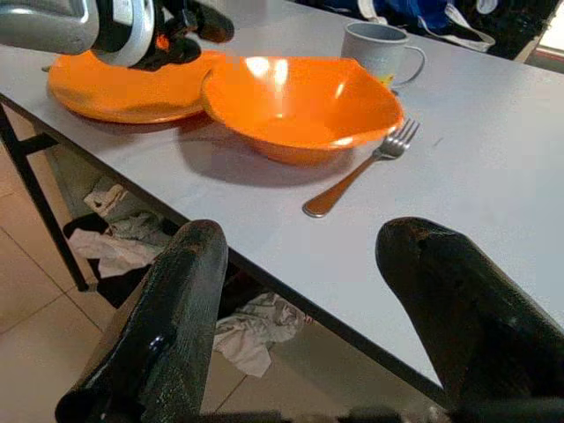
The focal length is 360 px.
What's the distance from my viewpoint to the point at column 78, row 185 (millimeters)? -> Looks like 913 millimeters.
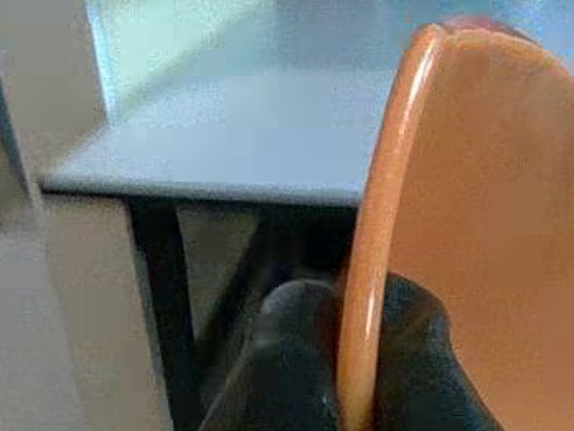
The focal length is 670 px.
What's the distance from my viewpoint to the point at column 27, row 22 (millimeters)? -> Looks like 509 millimeters.
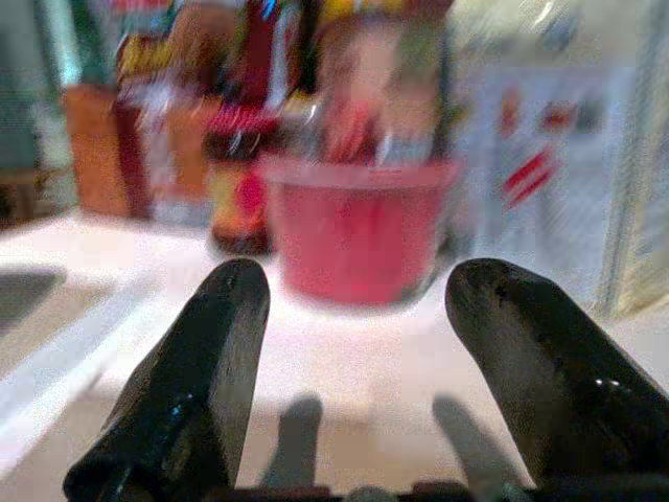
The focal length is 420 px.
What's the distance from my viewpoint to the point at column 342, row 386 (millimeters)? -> Looks like 182 millimeters.
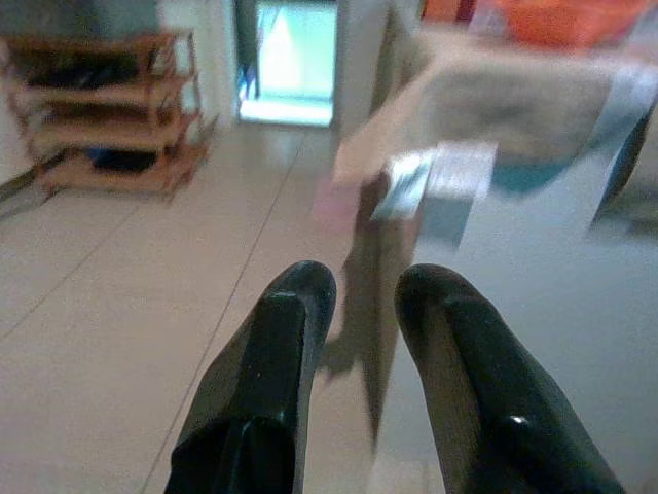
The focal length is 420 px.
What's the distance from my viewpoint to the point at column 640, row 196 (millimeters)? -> Looks like 495 millimeters.
